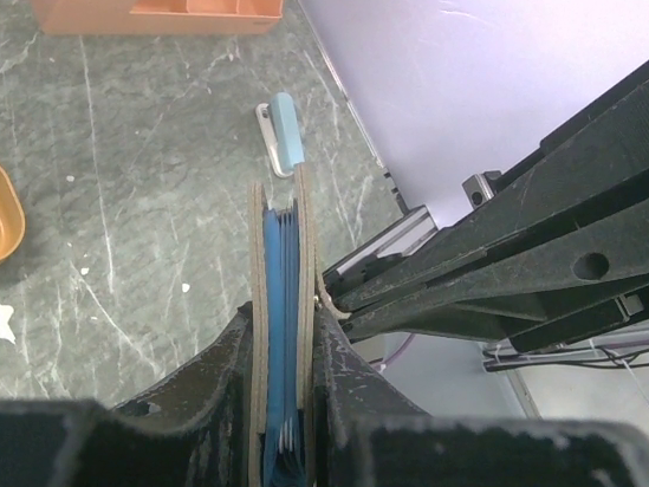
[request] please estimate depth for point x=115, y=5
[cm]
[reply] Its depth is about 53.2cm.
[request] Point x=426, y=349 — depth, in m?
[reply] It's about 0.793m away.
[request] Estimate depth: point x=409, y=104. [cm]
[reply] I'd estimate 85.3cm.
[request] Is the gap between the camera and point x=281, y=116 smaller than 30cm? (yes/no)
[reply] no
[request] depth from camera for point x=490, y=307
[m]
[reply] Estimated at 0.177m.
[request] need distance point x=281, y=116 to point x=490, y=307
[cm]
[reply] Straight line: 53.6cm.
